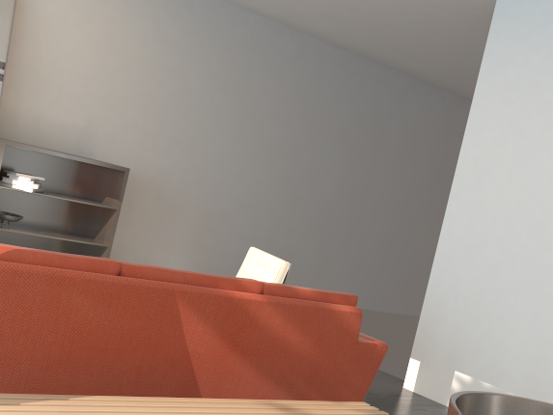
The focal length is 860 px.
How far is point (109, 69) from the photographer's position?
27.9ft

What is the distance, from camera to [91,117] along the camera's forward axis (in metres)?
8.47

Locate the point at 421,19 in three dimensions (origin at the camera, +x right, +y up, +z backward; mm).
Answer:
(1354, 1758, -8044)

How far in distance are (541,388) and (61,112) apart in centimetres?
505

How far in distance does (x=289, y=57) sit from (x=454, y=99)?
3.09 metres

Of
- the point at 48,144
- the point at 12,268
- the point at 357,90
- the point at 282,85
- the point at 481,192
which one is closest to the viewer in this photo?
the point at 12,268

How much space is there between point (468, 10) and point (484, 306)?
2.61 metres

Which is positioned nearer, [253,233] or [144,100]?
[144,100]

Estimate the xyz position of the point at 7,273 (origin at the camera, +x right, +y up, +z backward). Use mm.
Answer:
(-956, -234, -3020)

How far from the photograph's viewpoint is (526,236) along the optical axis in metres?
6.15

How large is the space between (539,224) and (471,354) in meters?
1.08

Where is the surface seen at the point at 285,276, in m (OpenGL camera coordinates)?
(0.06, -0.46, -5.75)

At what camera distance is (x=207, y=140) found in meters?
9.42

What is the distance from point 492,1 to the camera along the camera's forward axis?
22.6 feet

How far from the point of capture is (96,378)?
3.42 metres

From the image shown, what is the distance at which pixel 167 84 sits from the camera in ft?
29.4

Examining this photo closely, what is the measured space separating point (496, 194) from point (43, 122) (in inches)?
170

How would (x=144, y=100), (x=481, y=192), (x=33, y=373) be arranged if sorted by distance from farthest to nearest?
1. (x=144, y=100)
2. (x=481, y=192)
3. (x=33, y=373)

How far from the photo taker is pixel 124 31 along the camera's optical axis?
8546mm

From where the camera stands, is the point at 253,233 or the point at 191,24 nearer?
the point at 191,24

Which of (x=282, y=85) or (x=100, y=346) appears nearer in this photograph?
(x=100, y=346)

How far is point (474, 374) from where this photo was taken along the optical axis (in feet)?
20.6

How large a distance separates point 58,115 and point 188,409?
5.47m
